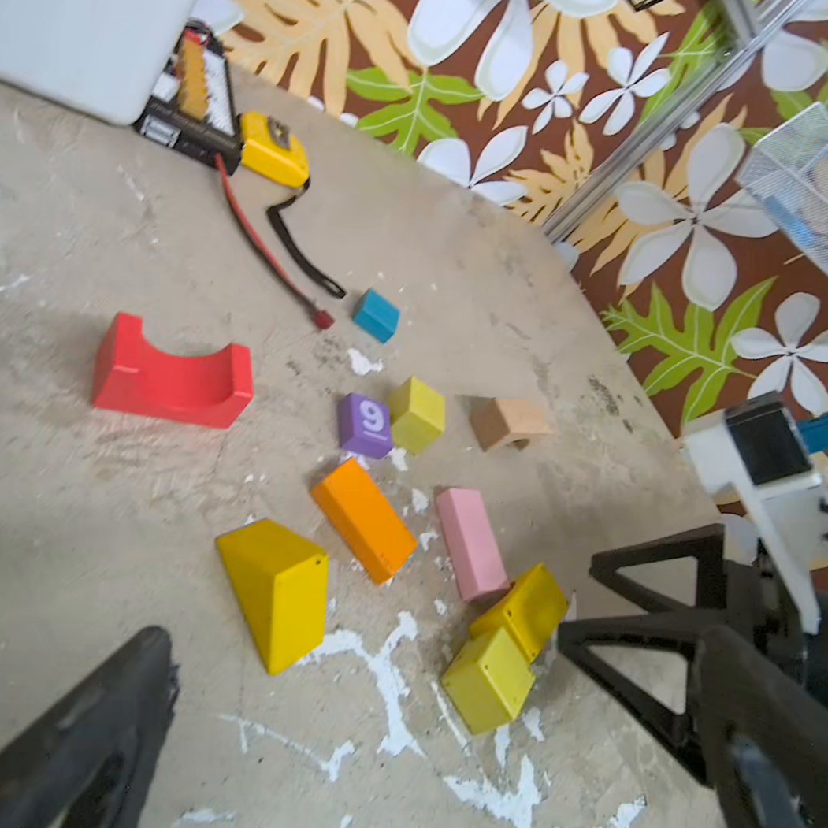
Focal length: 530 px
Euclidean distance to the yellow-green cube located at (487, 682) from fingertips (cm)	18.3
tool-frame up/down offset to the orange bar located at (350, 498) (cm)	down by 9.7
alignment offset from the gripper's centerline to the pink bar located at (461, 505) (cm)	right by 2.0; down by 13.8
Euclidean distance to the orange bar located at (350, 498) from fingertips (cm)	18.9
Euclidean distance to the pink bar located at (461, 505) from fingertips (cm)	24.2
